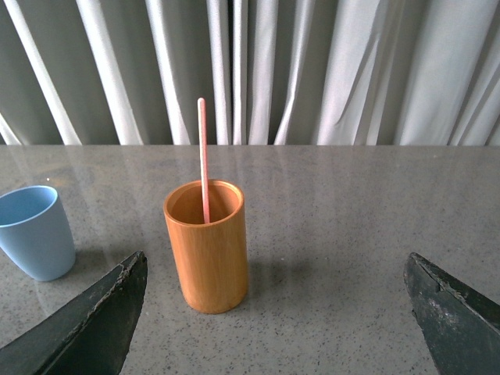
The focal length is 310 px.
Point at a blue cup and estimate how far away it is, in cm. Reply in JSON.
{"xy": [35, 232], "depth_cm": 34.1}
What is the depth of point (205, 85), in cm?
66.9
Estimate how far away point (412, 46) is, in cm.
59.9
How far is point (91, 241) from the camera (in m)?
0.453
